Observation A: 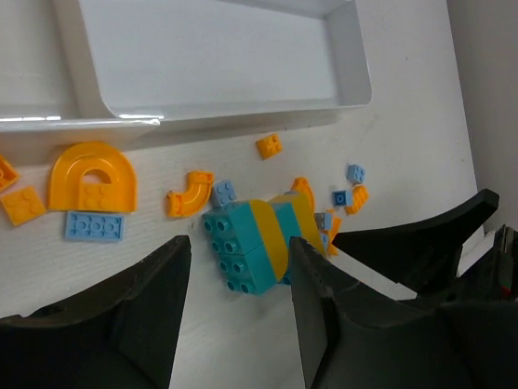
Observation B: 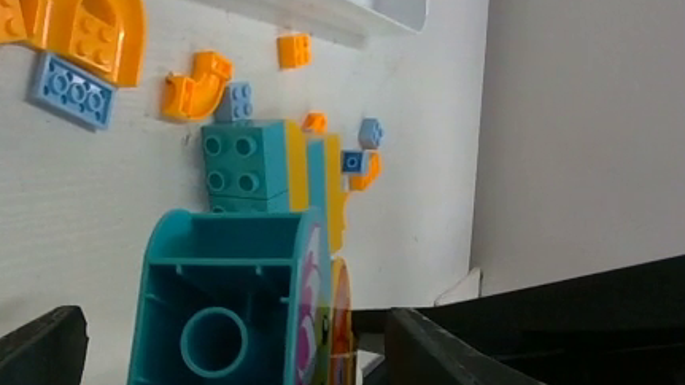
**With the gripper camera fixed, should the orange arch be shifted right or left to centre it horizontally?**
right

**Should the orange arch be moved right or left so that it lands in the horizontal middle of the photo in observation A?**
right

